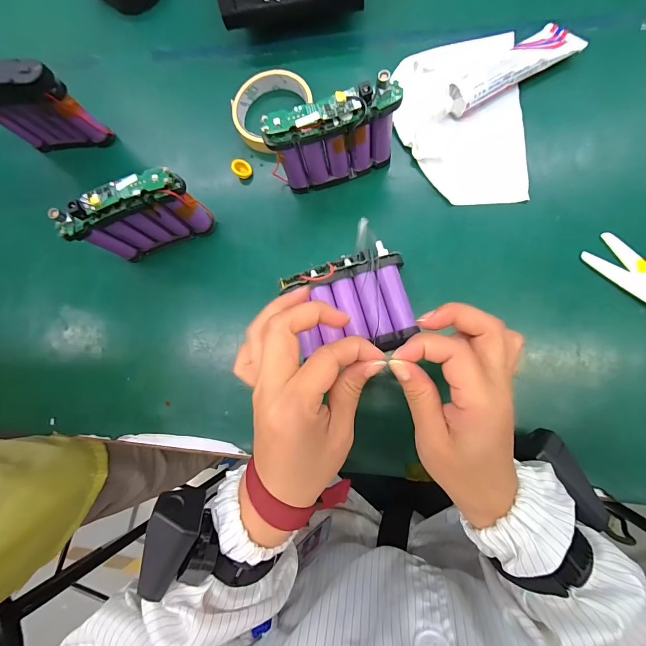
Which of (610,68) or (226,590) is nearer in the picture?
(226,590)

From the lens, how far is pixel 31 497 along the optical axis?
447 mm

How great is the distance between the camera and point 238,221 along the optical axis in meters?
0.368

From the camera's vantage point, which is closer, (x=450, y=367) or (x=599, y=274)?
(x=450, y=367)

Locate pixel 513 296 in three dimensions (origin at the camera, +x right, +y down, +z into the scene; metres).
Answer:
(0.174, -0.024, 0.306)

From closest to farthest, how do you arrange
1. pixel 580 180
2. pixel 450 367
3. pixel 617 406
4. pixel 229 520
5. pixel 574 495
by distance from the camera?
1. pixel 450 367
2. pixel 229 520
3. pixel 574 495
4. pixel 617 406
5. pixel 580 180

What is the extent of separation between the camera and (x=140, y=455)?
62.8 centimetres

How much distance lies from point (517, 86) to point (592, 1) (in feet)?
0.409

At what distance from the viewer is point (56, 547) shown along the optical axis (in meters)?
0.473

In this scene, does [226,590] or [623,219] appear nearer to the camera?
[226,590]

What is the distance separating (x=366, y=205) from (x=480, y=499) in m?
0.285

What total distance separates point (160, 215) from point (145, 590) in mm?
295

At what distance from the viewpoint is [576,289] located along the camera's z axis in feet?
0.984

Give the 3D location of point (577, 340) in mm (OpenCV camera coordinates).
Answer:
(225, 15, 293)

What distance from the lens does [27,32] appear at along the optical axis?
23.89 inches

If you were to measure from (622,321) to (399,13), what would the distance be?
0.407 m

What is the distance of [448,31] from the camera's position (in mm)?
374

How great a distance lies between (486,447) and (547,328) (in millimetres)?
173

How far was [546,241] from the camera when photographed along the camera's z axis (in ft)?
1.018

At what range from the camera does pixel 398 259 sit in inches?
12.28

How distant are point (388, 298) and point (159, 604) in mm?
282

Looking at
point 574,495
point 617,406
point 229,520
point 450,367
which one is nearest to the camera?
point 450,367

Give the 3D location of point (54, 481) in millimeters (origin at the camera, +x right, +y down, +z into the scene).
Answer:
(-383, 227, 475)
